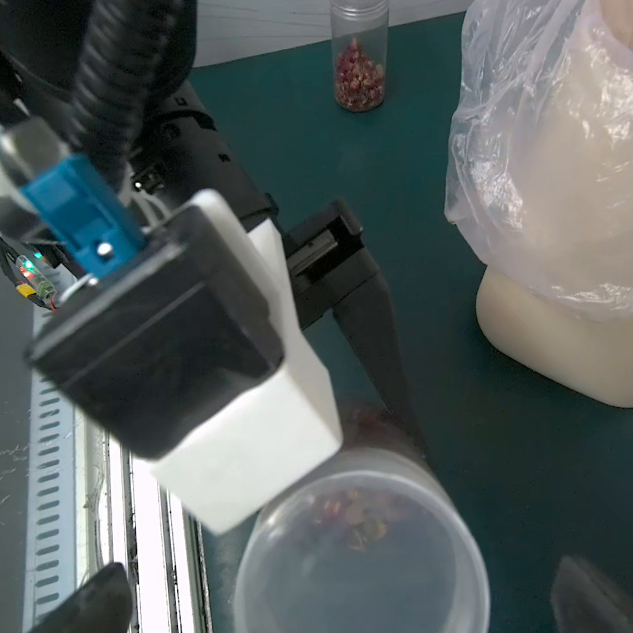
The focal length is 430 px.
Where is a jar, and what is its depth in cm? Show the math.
Position in the image: (364, 9)
Opposite edges: (332, 39), (386, 37)
Apparent size = √((386 - 332)² + (39 - 37)²) = 54 px
Real size ≈ 6.2 cm
Distance = focal length · real size / apparent size = 430 · 6.2 / 54 = 49.4 cm
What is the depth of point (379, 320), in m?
0.152
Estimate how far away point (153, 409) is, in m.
0.070
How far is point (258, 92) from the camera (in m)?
0.581
